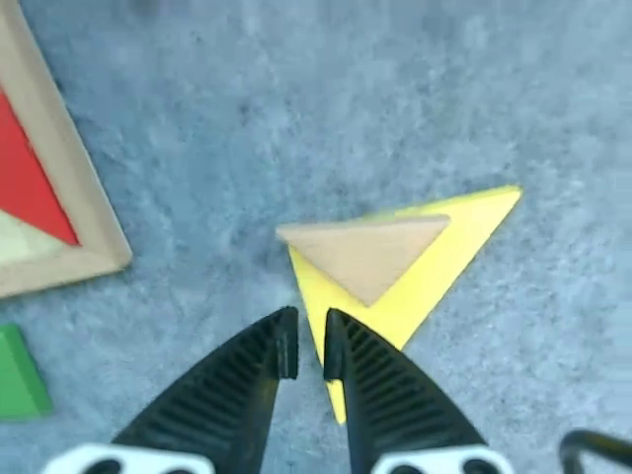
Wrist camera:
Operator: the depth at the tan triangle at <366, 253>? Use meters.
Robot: 0.129 meters
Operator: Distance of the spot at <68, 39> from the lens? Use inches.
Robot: 4.8 inches
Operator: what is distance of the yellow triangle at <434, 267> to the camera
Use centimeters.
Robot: 13.6 centimeters
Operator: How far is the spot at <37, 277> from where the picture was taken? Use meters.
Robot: 0.140 meters
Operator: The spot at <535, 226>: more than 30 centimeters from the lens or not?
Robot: no
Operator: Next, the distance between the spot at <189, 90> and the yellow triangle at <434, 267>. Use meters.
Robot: 0.088 meters
